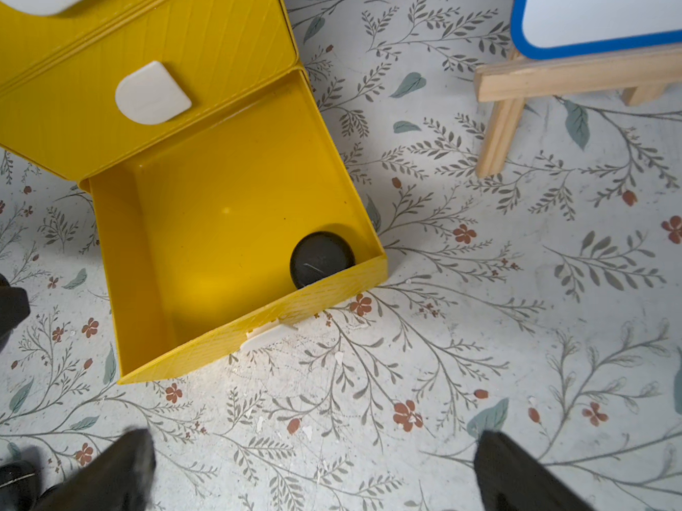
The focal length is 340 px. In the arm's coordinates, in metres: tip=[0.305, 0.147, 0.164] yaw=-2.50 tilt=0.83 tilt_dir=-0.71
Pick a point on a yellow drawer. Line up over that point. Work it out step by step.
Yellow drawer: at (215, 31)
Spot straight below the gripper: (372, 409)
Gap right in the image ≈ -0.068 m
Gap up in the image ≈ 0.193 m
Image right, in the arm's axes = (cos(yaw), sin(yaw)) = (cos(-2.50), sin(-2.50)) = (-0.801, -0.598)
Image up, in the arm's axes = (-sin(yaw), cos(yaw)) = (0.598, -0.801)
Move = gap right · image right + gap up · image up = -0.068 · (-0.801, -0.598) + 0.193 · (0.598, -0.801) = (0.170, -0.114) m
Target = tip + move = (0.305, 0.147) + (0.170, -0.114) = (0.475, 0.033) m
Length of the move = √(0.170² + (-0.114)²) = 0.205 m
Lined up to begin with (within 0.02 m)? 0.205 ≥ 0.02, so no
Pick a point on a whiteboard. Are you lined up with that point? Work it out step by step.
Whiteboard: at (592, 3)
Spot straight below the gripper: (372, 409)
Gap right in the image ≈ 0.127 m
Gap up in the image ≈ 0.182 m
Image right, in the arm's axes = (cos(yaw), sin(yaw)) = (cos(-2.50), sin(-2.50)) = (-0.801, -0.598)
Image up, in the arm's axes = (-sin(yaw), cos(yaw)) = (0.598, -0.801)
Move = gap right · image right + gap up · image up = 0.127 · (-0.801, -0.598) + 0.182 · (0.598, -0.801) = (0.007, -0.222) m
Target = tip + move = (0.305, 0.147) + (0.007, -0.222) = (0.312, -0.075) m
Length of the move = √(0.007² + (-0.222)²) = 0.222 m
Lined up (within 0.02 m)? 0.222 ≥ 0.02, so no
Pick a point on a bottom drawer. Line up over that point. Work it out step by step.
Bottom drawer: at (208, 207)
Spot straight below the gripper: (372, 409)
Gap right in the image ≈ -0.140 m
Gap up in the image ≈ 0.156 m
Image right, in the arm's axes = (cos(yaw), sin(yaw)) = (cos(-2.50), sin(-2.50)) = (-0.801, -0.598)
Image up, in the arm's axes = (-sin(yaw), cos(yaw)) = (0.598, -0.801)
Move = gap right · image right + gap up · image up = -0.140 · (-0.801, -0.598) + 0.156 · (0.598, -0.801) = (0.205, -0.041) m
Target = tip + move = (0.305, 0.147) + (0.205, -0.041) = (0.510, 0.106) m
Length of the move = √(0.205² + (-0.041)²) = 0.209 m
Lined up to begin with (within 0.02 m)? 0.209 ≥ 0.02, so no
